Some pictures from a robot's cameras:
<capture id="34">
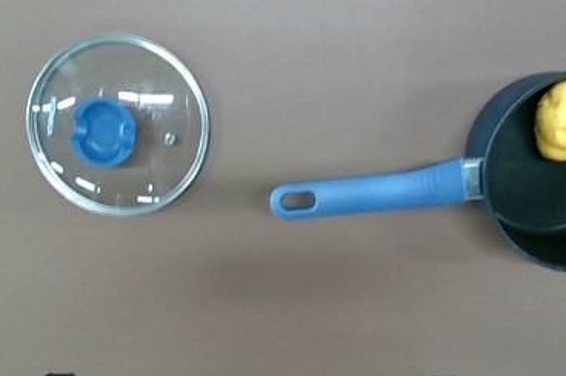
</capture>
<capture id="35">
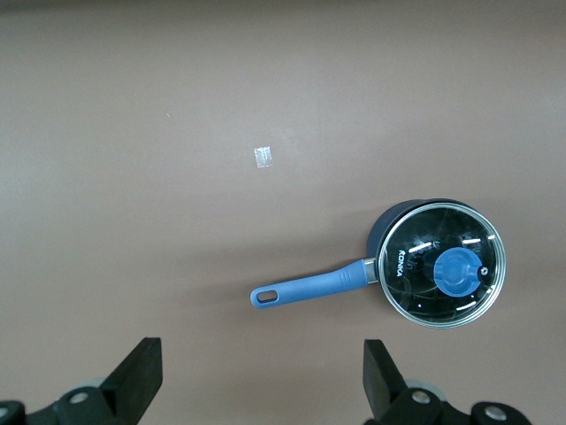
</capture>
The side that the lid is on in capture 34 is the left.
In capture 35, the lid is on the right.
